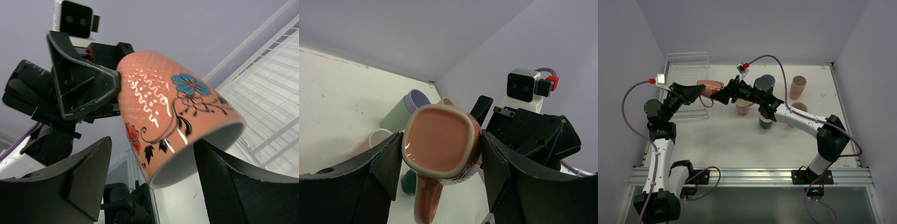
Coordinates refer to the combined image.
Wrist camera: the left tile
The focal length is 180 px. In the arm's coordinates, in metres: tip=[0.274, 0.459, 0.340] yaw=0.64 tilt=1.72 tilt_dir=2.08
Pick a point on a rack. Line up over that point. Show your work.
Rack: at (275, 107)
Spot straight below the gripper: (151, 137)
Offset right in the picture: about 0.132 m
Offset up in the picture: about 0.249 m
Picture right, in the arm's axes = (cos(yaw), sin(yaw)) = (cos(0.64), sin(0.64)) = (0.802, 0.597)
Picture up, in the arm's axes = (-sin(yaw), cos(yaw)) = (-0.597, 0.802)
Move = offset right * picture right + offset up * picture up = 0.132 * (0.802, 0.597) + 0.249 * (-0.597, 0.802) = (-0.043, 0.279) m
Target = tip + move = (0.274, 0.459) + (-0.043, 0.279) = (0.231, 0.738) m
Length of the move = sqrt((-0.043)^2 + 0.279^2) = 0.282 m
Lined up before moving (within 0.02 m)? 0.282 >= 0.02, so no
